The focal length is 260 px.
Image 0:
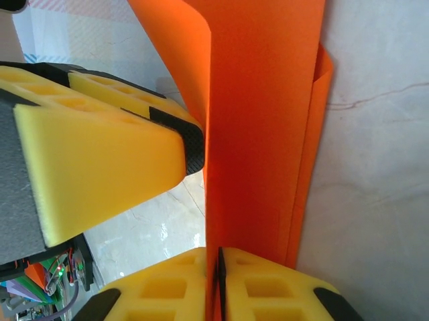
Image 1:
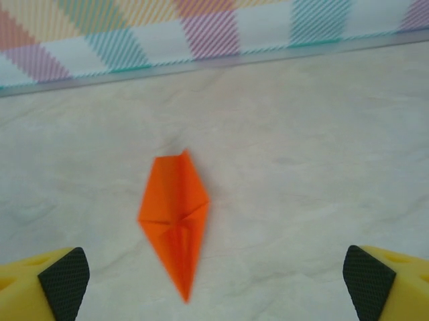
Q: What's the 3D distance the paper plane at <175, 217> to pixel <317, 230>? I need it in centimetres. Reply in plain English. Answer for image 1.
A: Between the paper plane at <175, 217> and pixel <317, 230>, the distance is 19.4 centimetres.
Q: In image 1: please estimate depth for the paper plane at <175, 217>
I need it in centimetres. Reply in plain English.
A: From the lens, the paper plane at <175, 217> is about 37.8 centimetres away.
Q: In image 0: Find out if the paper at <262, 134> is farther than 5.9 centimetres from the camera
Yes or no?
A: yes
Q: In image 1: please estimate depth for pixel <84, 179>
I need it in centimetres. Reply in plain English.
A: From the look of it, pixel <84, 179> is 43.6 centimetres from the camera.
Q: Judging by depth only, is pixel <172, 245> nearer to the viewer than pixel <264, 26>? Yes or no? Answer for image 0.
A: no
